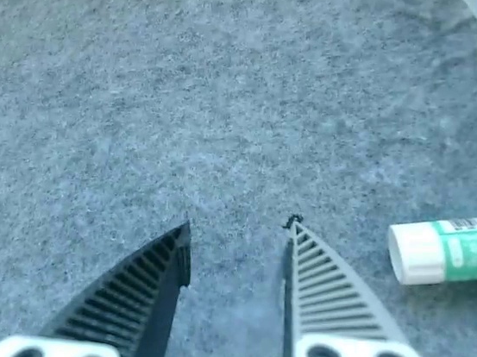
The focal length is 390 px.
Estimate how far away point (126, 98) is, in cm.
19.9
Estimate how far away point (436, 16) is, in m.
0.163
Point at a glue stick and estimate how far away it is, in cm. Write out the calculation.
Pixel: (435, 252)
Edge pixels: (432, 221), (437, 282)
Size in pixels = √((437 - 432)² + (282 - 221)²) = 61 px
Real size ≈ 1.9 cm
Depth = focal length · real size / size in pixels = 390 · 1.9 / 61 = 12.1 cm
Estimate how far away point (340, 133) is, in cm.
15.9
